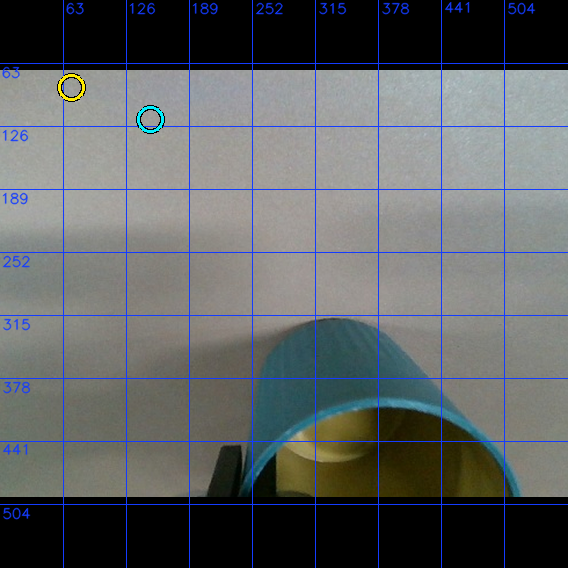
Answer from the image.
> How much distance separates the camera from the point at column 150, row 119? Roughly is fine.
19 cm.
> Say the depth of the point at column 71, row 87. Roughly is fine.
19 cm.
